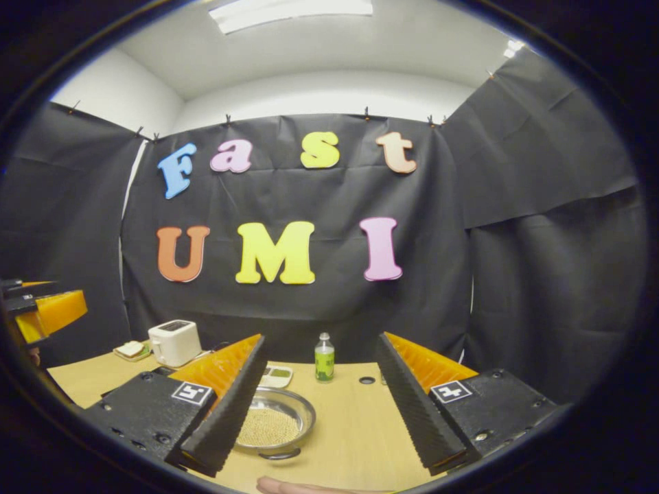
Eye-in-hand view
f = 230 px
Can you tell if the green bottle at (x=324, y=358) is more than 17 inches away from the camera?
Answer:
Yes
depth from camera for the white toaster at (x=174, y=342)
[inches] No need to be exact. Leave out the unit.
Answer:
22
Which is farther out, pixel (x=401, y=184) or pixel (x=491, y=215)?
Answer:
pixel (x=401, y=184)
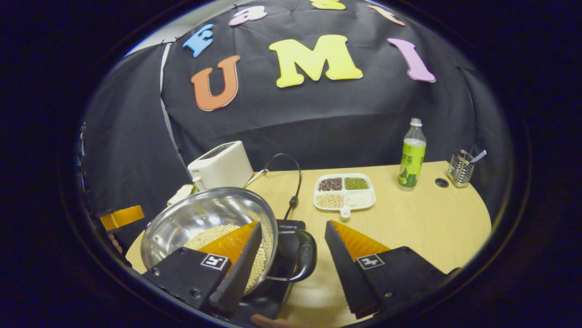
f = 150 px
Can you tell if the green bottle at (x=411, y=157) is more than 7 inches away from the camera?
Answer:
Yes
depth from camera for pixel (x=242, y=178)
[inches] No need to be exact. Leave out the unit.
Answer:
19
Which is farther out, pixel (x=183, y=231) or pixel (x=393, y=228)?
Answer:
pixel (x=393, y=228)
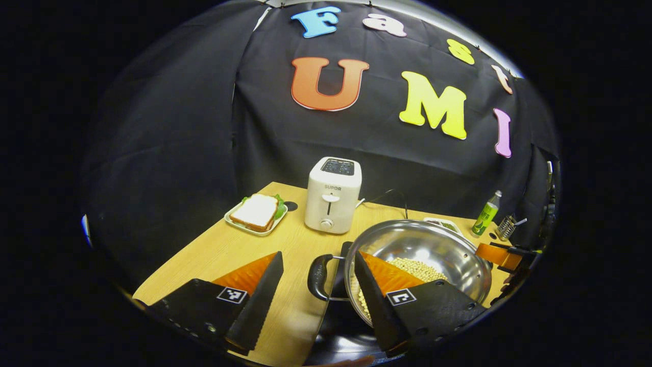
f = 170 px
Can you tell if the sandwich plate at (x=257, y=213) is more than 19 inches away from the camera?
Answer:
No
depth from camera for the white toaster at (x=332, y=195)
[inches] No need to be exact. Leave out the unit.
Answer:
14
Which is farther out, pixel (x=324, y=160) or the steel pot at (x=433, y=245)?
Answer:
pixel (x=324, y=160)
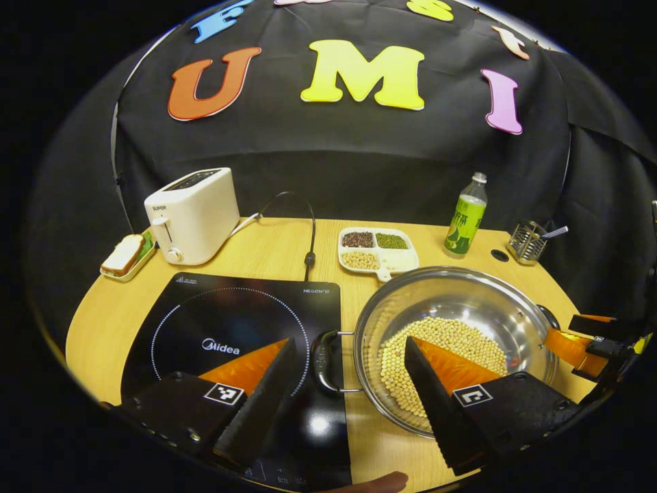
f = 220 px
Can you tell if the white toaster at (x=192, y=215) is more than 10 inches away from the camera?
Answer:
Yes
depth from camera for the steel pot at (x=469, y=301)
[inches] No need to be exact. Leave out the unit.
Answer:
10
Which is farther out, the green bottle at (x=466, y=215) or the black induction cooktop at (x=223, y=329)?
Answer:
green bottle
